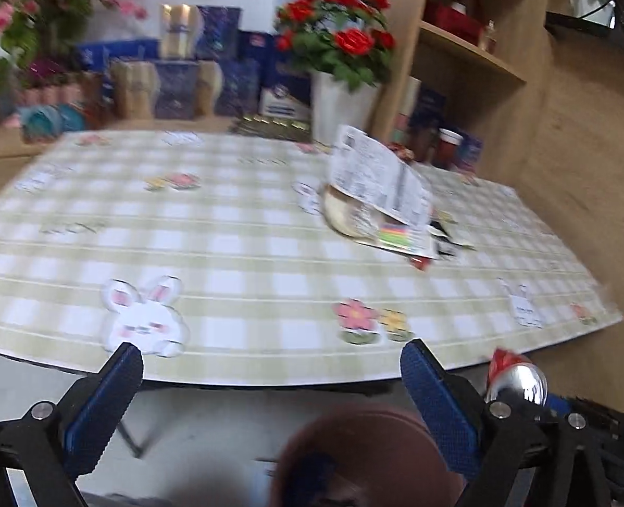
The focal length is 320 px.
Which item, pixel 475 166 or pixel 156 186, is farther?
pixel 475 166

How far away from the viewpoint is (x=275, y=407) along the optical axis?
689mm

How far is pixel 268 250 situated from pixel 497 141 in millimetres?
880

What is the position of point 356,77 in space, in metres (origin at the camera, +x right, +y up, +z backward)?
(0.100, 0.357, -0.584)

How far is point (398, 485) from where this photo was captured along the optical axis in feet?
1.347

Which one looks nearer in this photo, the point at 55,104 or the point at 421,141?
the point at 55,104

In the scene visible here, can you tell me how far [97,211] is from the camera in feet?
1.104

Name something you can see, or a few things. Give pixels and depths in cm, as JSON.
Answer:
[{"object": "cream bowl-shaped container", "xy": [342, 215], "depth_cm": 40.4}, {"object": "table", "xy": [220, 239], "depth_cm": 35.0}, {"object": "printed paper wrapper", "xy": [381, 179], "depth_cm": 43.0}]

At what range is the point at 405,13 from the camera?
582 mm

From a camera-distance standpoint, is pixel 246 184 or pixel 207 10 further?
pixel 207 10

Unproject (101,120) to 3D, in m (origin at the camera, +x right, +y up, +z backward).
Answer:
(-0.547, 0.359, -0.662)

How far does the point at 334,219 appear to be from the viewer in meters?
0.403

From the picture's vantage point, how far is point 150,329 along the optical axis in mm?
234

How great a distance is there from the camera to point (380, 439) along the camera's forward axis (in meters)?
0.413

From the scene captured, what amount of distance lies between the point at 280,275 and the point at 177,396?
0.519 metres

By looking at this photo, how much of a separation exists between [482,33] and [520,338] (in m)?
0.848

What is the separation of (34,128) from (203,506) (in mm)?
934

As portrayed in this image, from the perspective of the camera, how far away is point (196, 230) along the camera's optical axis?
1.153ft
